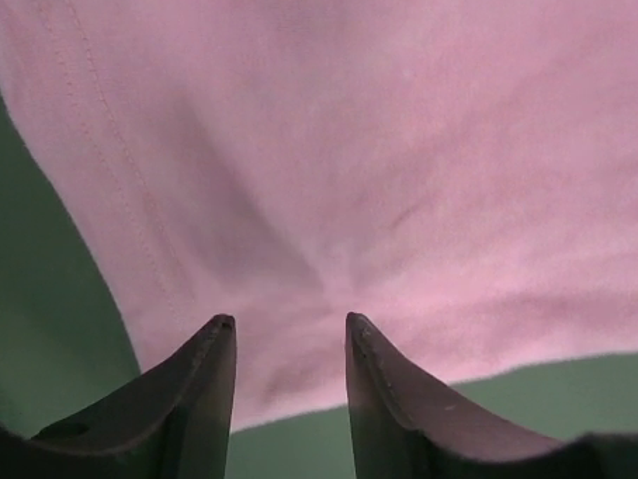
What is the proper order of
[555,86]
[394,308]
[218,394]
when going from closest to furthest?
[218,394] < [555,86] < [394,308]

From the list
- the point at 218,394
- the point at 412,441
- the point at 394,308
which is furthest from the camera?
the point at 394,308

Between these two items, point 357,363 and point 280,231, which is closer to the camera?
point 357,363

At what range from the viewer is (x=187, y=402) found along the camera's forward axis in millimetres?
85

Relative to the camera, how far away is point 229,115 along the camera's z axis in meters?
0.135

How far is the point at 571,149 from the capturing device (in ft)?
0.470

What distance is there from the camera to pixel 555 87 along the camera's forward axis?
0.445 feet

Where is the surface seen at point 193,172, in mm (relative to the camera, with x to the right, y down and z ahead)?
(-33, -17, 141)

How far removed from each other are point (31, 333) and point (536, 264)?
15.3 centimetres

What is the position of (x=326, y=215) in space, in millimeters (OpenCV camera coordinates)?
(2, -6, 149)

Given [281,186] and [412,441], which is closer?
[412,441]

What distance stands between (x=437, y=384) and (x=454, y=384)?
0.088 m

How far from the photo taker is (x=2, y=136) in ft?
0.449

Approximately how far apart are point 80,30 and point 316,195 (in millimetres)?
69

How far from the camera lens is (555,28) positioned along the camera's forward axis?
0.424 feet

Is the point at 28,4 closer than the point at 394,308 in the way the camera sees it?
Yes

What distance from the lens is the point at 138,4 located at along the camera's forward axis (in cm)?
12.1

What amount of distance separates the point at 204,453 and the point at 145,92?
0.084m

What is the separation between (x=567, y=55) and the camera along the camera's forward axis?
132 millimetres

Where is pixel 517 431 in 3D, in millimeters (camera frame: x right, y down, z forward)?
(26, 25, 72)

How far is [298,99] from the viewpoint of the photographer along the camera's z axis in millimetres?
134

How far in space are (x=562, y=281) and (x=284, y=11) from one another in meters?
0.107
